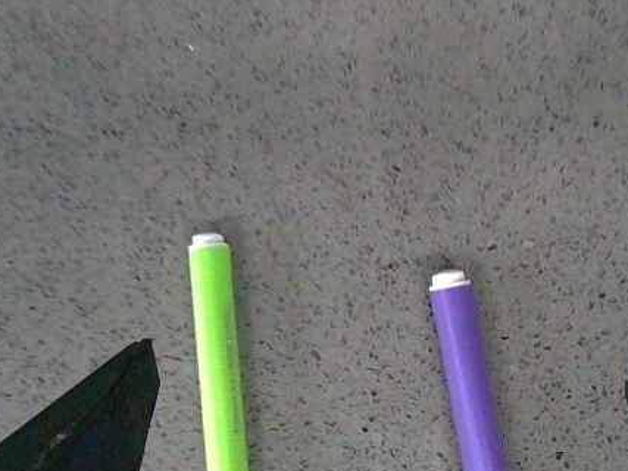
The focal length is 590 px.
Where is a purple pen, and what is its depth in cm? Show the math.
Position in the image: (452, 292)
Opposite edges: (457, 434), (499, 426)
Apparent size = sqrt((499 - 457)^2 + (434 - 426)^2) = 43 px
True size: about 1.5 cm
Distance from the camera = focal length * true size / apparent size = 590 * 1.5 / 43 = 20.6 cm
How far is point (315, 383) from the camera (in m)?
0.222
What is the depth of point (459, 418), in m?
0.204
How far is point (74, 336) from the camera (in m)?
0.235
